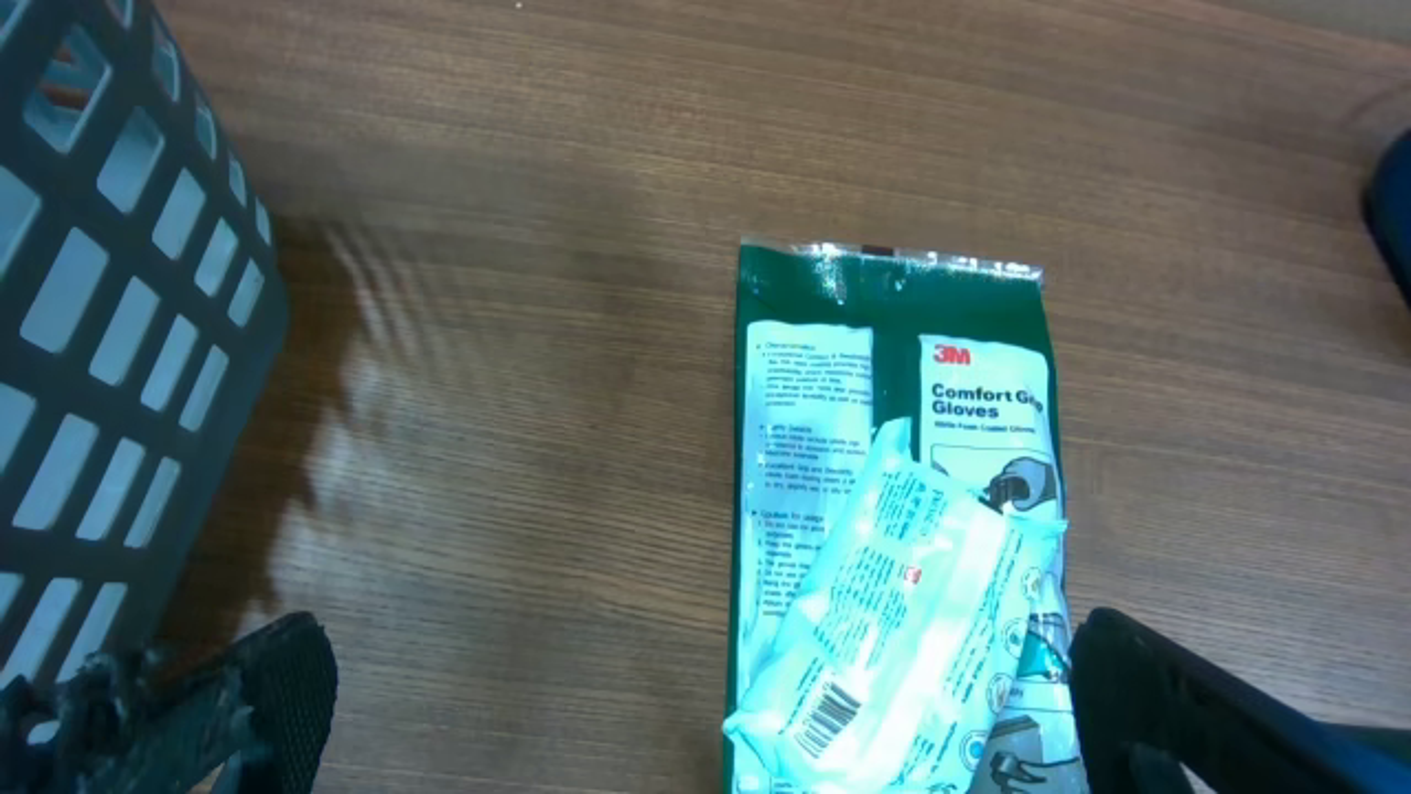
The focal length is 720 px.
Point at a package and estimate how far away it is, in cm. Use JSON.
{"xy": [885, 673], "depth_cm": 22.7}
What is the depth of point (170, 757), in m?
0.069
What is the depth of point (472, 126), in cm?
32.3
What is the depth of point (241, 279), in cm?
22.5
